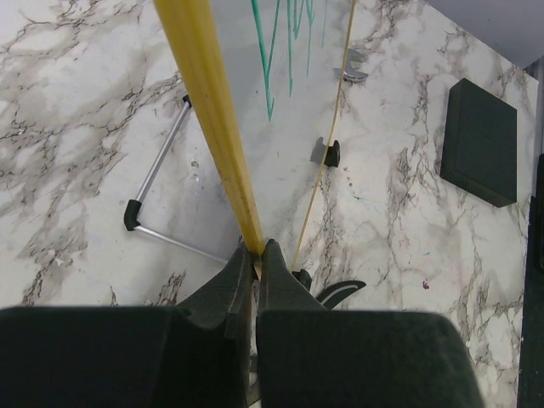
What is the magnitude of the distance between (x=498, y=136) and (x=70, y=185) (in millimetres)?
511

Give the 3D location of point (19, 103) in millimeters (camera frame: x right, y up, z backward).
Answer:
(-222, 91, -286)

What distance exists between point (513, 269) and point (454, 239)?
9.5cm

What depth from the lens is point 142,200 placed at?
0.294 metres

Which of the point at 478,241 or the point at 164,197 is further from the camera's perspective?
the point at 478,241

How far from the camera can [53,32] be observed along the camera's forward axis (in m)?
0.316

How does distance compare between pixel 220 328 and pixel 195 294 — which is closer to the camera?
pixel 220 328

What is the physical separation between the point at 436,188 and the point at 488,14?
36.5 centimetres

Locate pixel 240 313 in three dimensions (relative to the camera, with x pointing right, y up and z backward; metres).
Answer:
(-0.008, -0.025, -0.079)

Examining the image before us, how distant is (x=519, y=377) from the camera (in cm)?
36.6

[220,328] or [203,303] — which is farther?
[203,303]

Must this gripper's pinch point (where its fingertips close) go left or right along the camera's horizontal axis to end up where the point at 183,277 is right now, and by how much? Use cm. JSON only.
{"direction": "left", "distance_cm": 7.2}

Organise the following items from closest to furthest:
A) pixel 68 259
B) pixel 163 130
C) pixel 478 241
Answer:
1. pixel 68 259
2. pixel 163 130
3. pixel 478 241

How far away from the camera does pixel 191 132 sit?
33.1 cm

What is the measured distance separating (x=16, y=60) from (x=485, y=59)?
641mm

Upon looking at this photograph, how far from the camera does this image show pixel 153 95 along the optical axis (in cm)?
33.0

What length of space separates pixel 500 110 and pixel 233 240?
0.426 metres

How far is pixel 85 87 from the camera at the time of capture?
30.9 centimetres

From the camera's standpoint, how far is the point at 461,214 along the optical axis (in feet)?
1.360

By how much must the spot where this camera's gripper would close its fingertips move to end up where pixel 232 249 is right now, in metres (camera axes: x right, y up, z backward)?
(-0.032, -0.019, -0.158)

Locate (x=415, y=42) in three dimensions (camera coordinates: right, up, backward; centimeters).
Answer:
(21.0, 24.8, -49.4)

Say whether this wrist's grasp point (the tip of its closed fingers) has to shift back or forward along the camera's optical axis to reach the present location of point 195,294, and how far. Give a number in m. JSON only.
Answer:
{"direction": "back", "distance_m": 0.061}

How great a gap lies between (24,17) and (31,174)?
0.161m

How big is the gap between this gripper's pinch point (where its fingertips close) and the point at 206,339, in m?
0.103

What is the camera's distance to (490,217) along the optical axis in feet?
1.410

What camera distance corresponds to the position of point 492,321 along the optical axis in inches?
14.89

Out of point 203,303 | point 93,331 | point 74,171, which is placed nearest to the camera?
point 93,331
